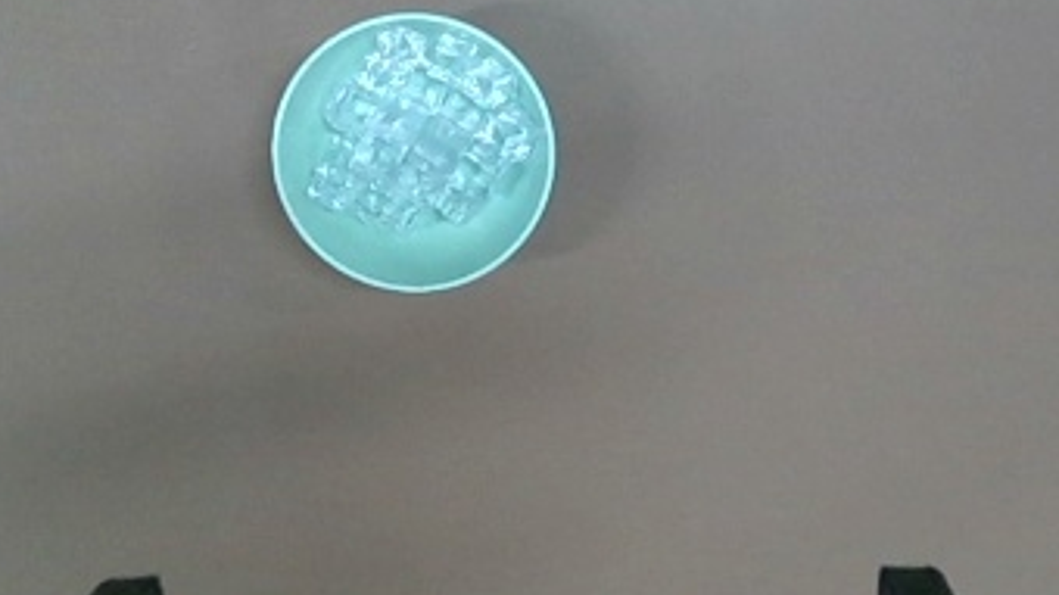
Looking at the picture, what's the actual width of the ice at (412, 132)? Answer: 10.4 cm.
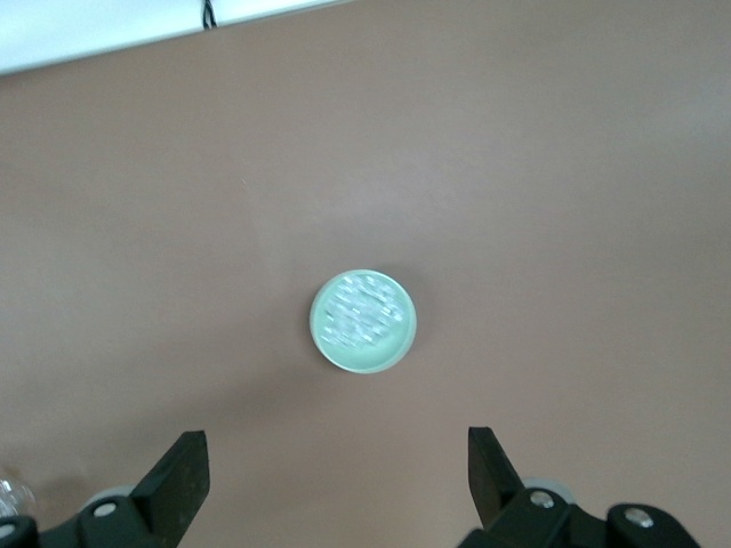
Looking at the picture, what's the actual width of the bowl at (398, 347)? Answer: 14.0 cm.
